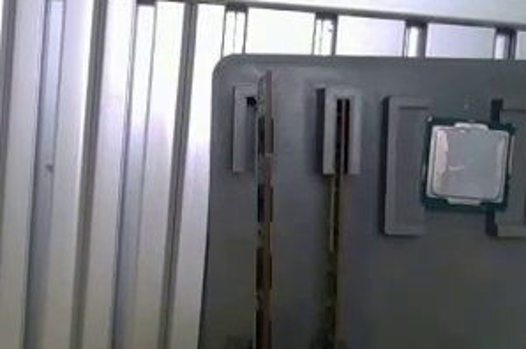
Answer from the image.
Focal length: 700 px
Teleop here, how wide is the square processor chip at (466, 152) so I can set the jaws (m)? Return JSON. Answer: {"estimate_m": 0.035}
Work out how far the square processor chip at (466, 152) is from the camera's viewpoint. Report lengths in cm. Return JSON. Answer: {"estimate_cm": 28.7}
